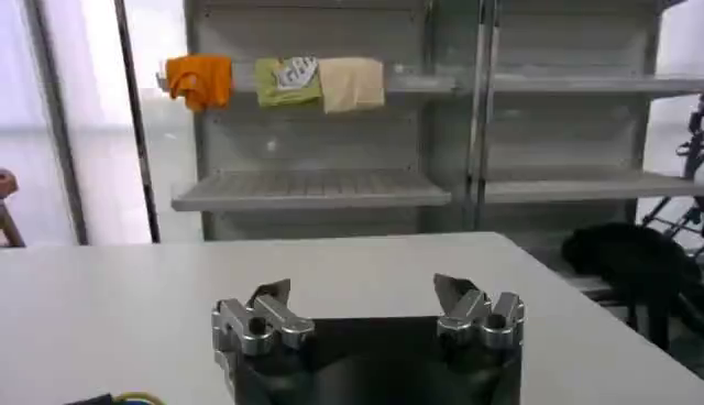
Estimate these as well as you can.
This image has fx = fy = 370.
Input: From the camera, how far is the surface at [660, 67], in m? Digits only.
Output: 1.639
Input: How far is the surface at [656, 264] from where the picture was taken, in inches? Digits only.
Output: 46.6
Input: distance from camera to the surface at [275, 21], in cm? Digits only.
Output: 139.6
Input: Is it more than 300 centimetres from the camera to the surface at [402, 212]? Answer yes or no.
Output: no
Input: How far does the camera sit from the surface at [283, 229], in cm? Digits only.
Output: 154.9
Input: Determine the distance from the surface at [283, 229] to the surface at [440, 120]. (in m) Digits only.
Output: 0.775
